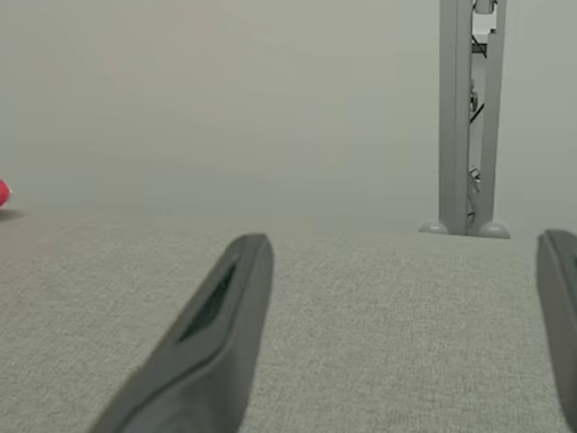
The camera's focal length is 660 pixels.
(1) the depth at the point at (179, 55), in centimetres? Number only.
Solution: 80.9
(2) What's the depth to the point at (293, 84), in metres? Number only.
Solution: 0.778
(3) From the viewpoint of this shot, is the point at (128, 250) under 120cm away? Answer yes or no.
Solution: Yes.
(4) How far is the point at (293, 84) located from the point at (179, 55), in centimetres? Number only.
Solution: 14.4
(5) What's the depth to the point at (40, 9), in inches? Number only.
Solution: 33.3
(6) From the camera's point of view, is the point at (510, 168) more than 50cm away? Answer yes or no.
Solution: Yes.
